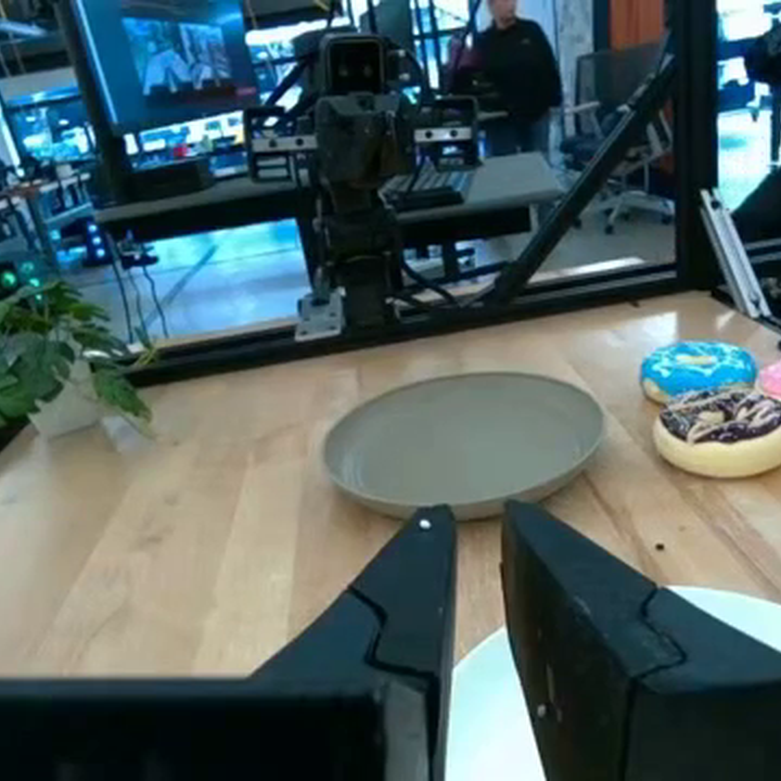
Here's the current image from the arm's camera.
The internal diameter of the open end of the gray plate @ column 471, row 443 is 180 mm.
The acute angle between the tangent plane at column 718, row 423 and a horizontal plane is 1°.
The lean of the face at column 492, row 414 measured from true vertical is 82°.
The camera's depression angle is 23°.
